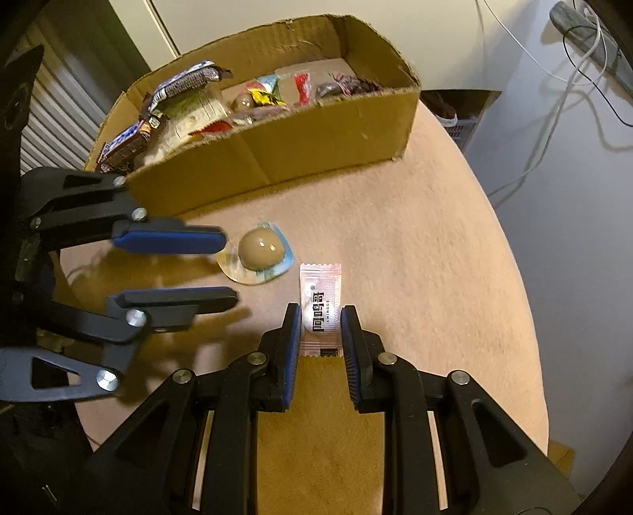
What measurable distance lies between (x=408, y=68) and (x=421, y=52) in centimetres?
30.1

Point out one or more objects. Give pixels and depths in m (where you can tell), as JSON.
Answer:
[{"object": "tan felt-covered round worktop", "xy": [435, 258], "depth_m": 0.135}, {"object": "clear plastic blister", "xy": [259, 256]}, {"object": "open brown corrugated cardboard box", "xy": [317, 135], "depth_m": 0.121}]

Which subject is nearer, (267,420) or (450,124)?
(267,420)

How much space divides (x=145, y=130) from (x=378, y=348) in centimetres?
19.9

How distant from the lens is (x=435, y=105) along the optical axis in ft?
1.57

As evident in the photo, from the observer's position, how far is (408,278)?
0.437 ft

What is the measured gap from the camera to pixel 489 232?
13.6cm

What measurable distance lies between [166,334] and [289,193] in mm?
131

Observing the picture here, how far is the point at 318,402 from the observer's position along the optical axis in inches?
4.65

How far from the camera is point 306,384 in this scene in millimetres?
122

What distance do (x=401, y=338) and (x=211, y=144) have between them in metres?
0.14

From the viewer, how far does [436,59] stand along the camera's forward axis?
29.0cm

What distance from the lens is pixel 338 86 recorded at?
0.421 feet

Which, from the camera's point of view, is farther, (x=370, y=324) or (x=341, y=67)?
(x=341, y=67)

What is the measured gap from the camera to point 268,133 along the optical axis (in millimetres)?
111

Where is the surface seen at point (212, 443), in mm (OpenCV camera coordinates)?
(-25, 46, 41)

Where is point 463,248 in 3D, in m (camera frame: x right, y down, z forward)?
(0.092, -0.001, 0.134)

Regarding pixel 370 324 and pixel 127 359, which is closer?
pixel 127 359
